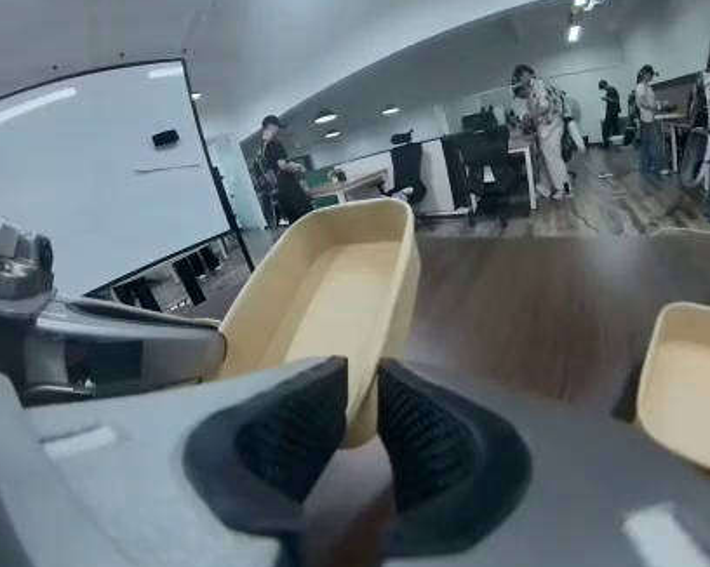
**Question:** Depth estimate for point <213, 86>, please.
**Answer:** 3.758 m.

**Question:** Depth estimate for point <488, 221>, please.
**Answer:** 2.476 m.

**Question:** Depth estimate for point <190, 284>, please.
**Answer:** 1.798 m.

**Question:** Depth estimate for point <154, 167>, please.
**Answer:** 0.874 m.

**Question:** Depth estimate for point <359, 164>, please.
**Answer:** 3.251 m.

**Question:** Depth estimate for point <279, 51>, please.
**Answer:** 2.907 m.

